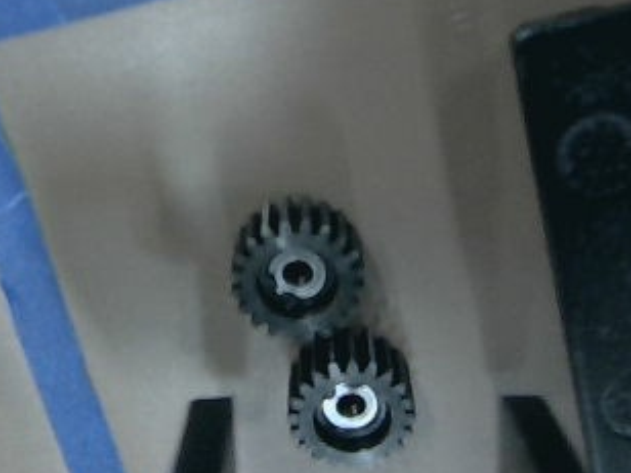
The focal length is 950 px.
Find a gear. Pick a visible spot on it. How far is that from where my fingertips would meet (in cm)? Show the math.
Where the fingertips would meet: at (365, 449), depth ≈ 16.0 cm
Gear: at (353, 394), depth ≈ 16.2 cm
Ahead = object depth - fingertip depth = 16.2 - 16.0 = 0.2 cm
Right of the fingertips ≈ -0.2 cm
Down from the fingertips ≈ -0.9 cm
Straight-line distance = √(ahead² + right² + down²) = √(0.2² + (-0.2)² + (-0.9)²) = 0.9 cm
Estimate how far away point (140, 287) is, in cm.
16.3
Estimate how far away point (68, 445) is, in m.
0.173
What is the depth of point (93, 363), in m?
0.168
